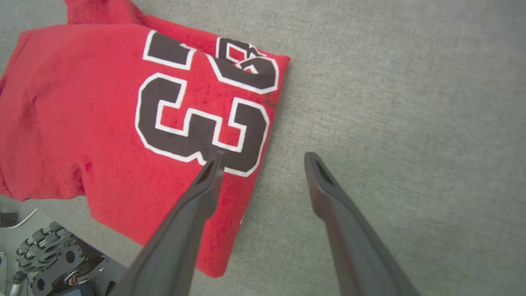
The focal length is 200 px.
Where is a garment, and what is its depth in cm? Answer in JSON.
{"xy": [82, 123], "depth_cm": 13.0}
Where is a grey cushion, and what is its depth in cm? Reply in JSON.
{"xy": [411, 102], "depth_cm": 13.0}
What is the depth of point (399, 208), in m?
0.128
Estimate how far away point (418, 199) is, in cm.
12.6
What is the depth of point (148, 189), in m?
0.125
